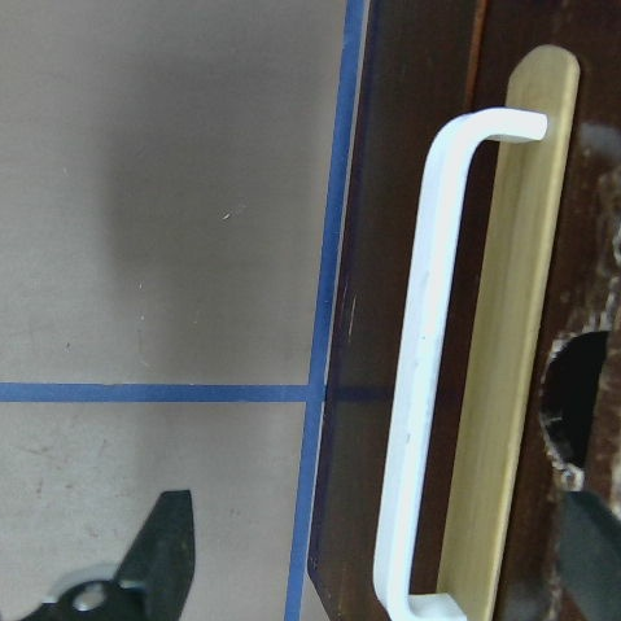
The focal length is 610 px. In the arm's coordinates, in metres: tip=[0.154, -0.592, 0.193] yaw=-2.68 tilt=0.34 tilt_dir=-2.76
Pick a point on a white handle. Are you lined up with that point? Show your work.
White handle: at (454, 148)
Going straight down, the gripper lands at: (237, 307)
Gap right in the image ≈ 0.032 m
Gap up in the image ≈ 0.079 m
Image right, in the arm's axes = (cos(yaw), sin(yaw)) = (cos(-2.68), sin(-2.68)) = (-0.895, -0.445)
Image up, in the arm's axes = (-sin(yaw), cos(yaw)) = (0.445, -0.895)
Move = gap right · image right + gap up · image up = 0.032 · (-0.895, -0.445) + 0.079 · (0.445, -0.895) = (0.007, -0.085) m
Goal = tip + move = (0.154, -0.592) + (0.007, -0.085) = (0.161, -0.677) m
Distance to move = √(0.007² + (-0.085)²) = 0.085 m
Lined up (within 0.02 m)? 0.085 ≥ 0.02, so no
